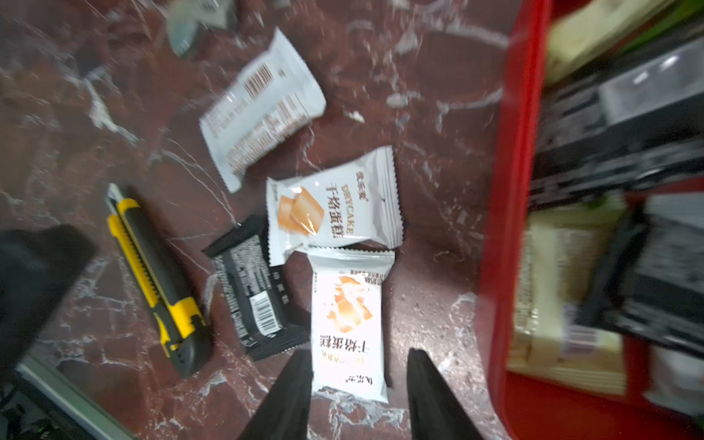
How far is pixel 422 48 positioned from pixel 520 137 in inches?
3.69

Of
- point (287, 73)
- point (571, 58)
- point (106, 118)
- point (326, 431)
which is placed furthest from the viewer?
point (106, 118)

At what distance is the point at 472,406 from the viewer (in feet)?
0.514

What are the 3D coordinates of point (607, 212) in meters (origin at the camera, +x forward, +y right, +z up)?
(0.117, 0.113, 0.003)

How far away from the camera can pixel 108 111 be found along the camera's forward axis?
24.6cm

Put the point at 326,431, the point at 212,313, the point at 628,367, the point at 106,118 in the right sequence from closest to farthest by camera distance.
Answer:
the point at 628,367
the point at 326,431
the point at 212,313
the point at 106,118

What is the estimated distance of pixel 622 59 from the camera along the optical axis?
92mm

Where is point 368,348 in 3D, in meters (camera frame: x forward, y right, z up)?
(0.161, 0.010, -0.070)

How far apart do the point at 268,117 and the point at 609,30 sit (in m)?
0.163

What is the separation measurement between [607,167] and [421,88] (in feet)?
0.312

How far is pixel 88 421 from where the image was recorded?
0.890ft

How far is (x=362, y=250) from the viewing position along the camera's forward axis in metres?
0.168

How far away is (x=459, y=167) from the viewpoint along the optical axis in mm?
151

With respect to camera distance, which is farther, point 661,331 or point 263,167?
point 263,167

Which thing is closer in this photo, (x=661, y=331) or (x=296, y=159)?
(x=661, y=331)

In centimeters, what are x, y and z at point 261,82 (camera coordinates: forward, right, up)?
(17.1, -5.8, 8.3)

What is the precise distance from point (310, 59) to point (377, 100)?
0.182ft

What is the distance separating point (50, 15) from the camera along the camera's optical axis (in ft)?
0.879

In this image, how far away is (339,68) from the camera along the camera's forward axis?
0.561ft

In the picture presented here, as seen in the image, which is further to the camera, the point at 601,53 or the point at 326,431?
the point at 326,431

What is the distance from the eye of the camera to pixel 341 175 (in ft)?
0.527

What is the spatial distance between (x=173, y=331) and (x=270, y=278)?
92 millimetres

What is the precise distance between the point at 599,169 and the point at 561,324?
0.066 m
